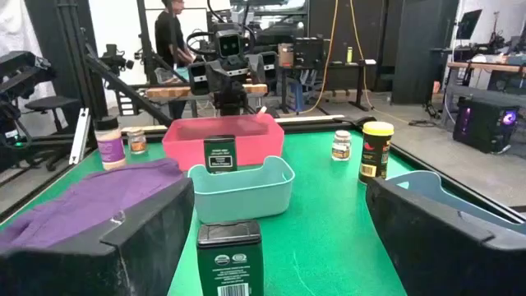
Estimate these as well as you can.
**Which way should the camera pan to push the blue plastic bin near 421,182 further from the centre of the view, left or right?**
left

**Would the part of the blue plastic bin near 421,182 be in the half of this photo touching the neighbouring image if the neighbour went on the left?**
no

